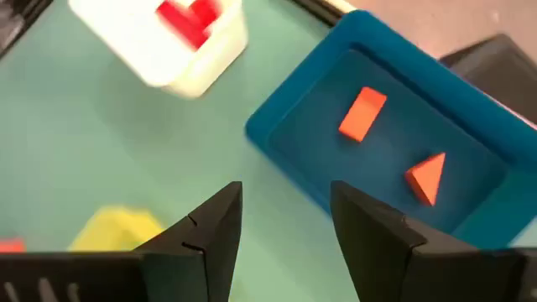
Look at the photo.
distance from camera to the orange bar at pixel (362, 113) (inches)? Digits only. 12.8
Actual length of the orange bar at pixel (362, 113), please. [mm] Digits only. 65
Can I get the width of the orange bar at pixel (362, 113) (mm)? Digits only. 31
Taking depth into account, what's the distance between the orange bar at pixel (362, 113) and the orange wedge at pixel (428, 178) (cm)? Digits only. 10.1
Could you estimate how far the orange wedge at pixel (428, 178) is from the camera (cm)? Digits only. 29.0
